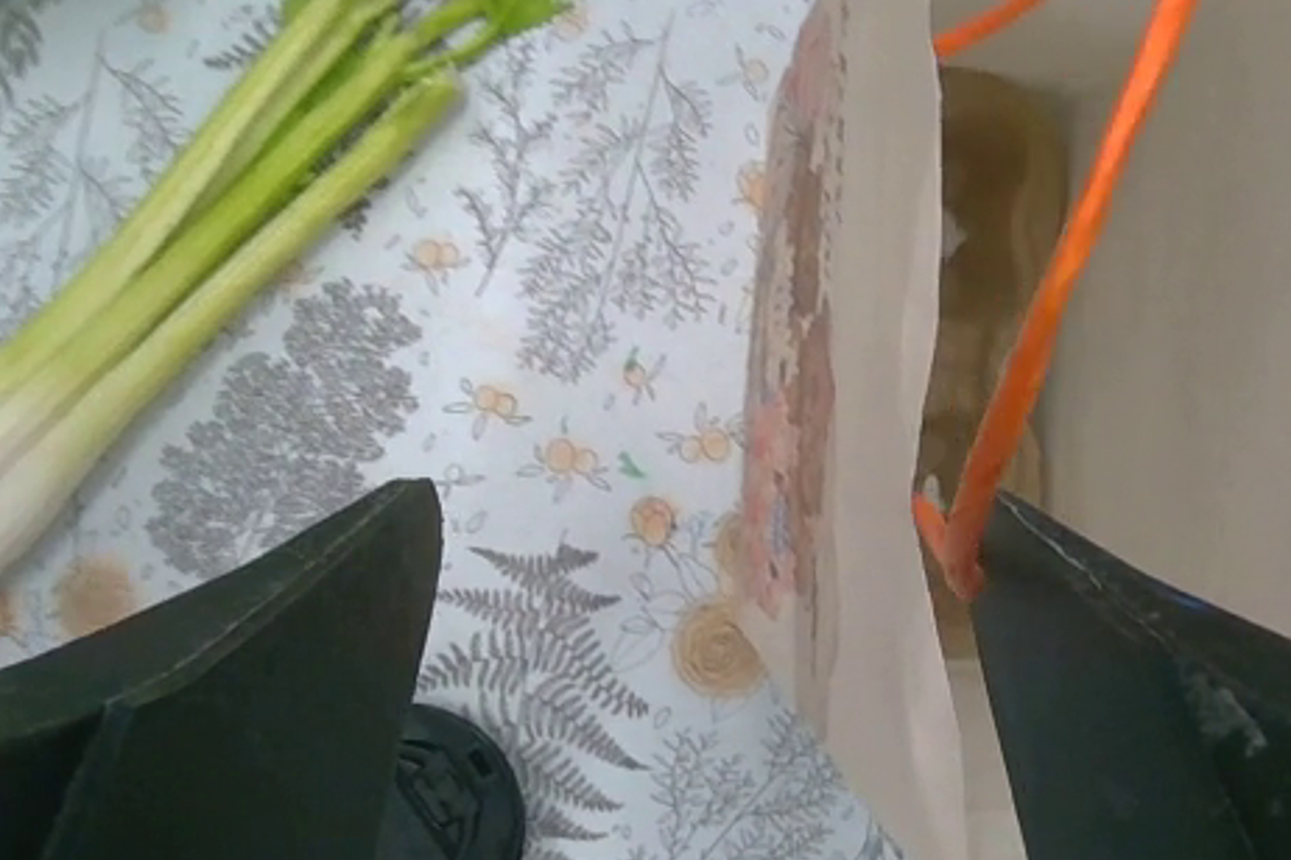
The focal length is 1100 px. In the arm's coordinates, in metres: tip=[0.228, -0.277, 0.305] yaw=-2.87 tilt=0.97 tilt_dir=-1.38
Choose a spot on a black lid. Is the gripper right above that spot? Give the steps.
Black lid: at (456, 813)
Going straight down, the gripper lands at: (628, 485)
Error right in the picture ~ -0.062 m
Error up in the picture ~ -0.124 m
Picture right, in the arm's axes = (cos(yaw), sin(yaw)) = (cos(-2.87), sin(-2.87)) = (-0.963, -0.268)
Picture up, in the arm's axes = (-sin(yaw), cos(yaw)) = (0.268, -0.963)
Move = error right * picture right + error up * picture up = -0.062 * (-0.963, -0.268) + (-0.124) * (0.268, -0.963) = (0.026, 0.136) m
Target = tip + move = (0.228, -0.277) + (0.026, 0.136) = (0.254, -0.141) m
Length of the move = sqrt(0.026**2 + 0.136**2) = 0.138 m
Lined up (within 0.02 m)? 0.138 >= 0.02, so no
